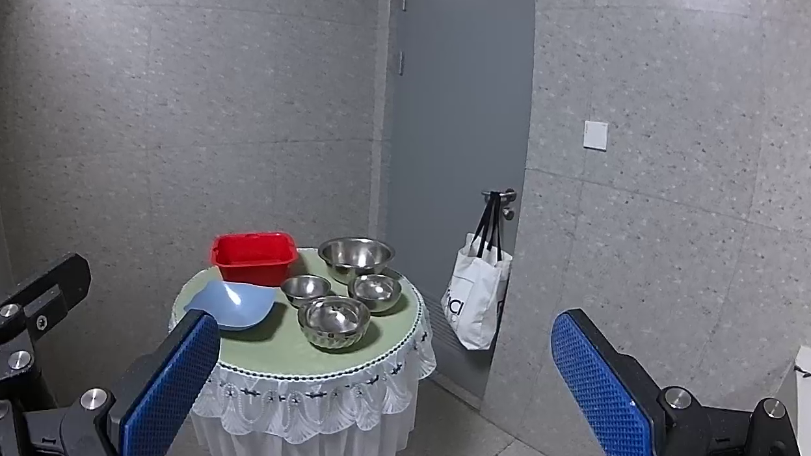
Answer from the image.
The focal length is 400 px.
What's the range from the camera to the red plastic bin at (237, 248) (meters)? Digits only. 1.11
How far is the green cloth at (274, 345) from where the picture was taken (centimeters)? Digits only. 73
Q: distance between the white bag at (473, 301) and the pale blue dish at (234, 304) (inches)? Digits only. 38
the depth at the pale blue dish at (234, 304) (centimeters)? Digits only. 83
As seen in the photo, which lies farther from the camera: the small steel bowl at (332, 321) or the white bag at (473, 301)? white bag
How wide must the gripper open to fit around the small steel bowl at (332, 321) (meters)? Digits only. 0.13
